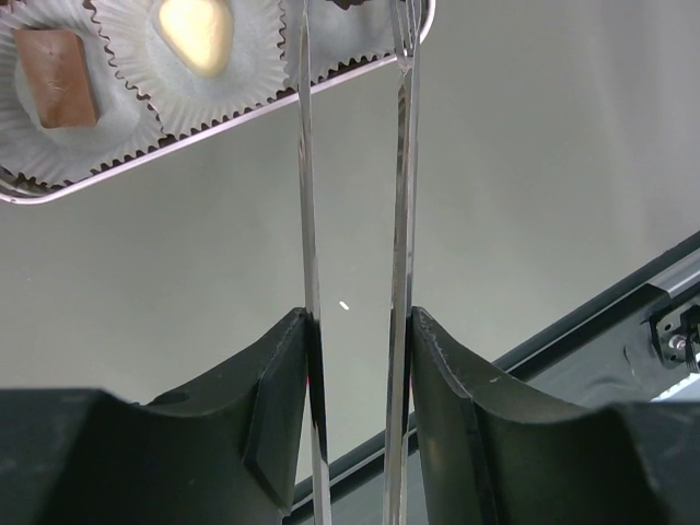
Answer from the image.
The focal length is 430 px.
[request] If the camera wanted to lean toward the tray at (15,190), which way would it lean, left or right?
[reply] left
[request] Would the tray at (15,190) get closer to the centre if the camera's view shifted right?
[reply] no
